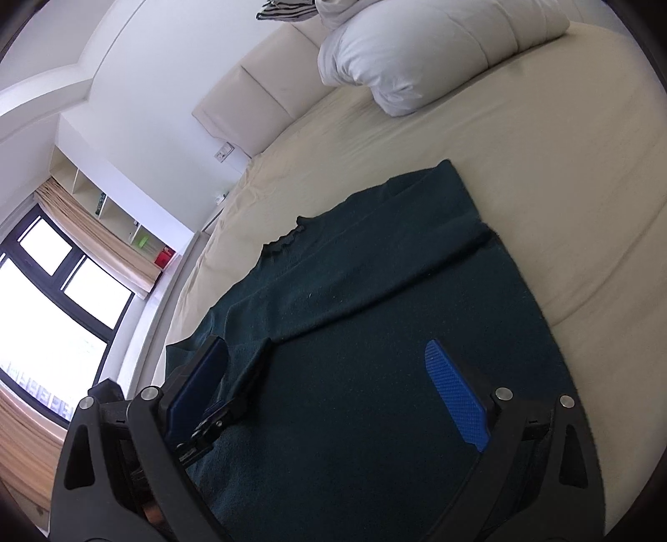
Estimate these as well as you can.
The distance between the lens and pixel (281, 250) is 17.9 inches.
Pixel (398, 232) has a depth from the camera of 11.2 inches.
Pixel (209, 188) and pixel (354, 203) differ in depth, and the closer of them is pixel (354, 203).
